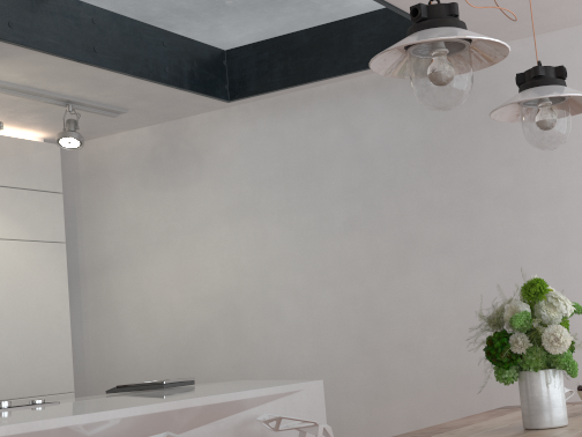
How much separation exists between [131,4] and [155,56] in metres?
0.39

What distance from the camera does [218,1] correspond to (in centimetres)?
524

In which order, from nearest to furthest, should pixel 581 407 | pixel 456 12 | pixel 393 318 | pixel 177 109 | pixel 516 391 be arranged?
pixel 456 12
pixel 581 407
pixel 516 391
pixel 393 318
pixel 177 109

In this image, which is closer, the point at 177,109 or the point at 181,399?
the point at 181,399

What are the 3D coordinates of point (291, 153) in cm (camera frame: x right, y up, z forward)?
(1, 38, 593)

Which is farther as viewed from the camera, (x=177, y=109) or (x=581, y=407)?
(x=177, y=109)

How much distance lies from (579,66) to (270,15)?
1.65m

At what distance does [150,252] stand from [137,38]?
154 centimetres

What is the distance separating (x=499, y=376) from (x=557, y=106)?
93 cm

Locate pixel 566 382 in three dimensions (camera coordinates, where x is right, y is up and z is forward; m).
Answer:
(1.36, -0.81, 4.95)

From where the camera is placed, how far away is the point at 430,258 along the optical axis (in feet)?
17.7

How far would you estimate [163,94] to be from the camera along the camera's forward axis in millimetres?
5784

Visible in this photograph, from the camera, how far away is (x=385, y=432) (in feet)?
18.0

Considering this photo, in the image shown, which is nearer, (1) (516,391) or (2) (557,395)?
(2) (557,395)

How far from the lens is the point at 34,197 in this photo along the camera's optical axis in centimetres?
633

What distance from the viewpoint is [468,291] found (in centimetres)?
527

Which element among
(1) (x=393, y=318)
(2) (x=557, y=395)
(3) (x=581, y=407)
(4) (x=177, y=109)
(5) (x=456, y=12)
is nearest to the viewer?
(5) (x=456, y=12)

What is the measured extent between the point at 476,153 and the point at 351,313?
3.70 ft

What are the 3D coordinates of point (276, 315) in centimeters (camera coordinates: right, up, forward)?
(-8, -55, 591)

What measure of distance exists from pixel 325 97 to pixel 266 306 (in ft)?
4.09

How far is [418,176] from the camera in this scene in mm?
5465

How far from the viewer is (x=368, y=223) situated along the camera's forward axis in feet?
18.4

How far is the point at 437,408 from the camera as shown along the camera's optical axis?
17.4ft
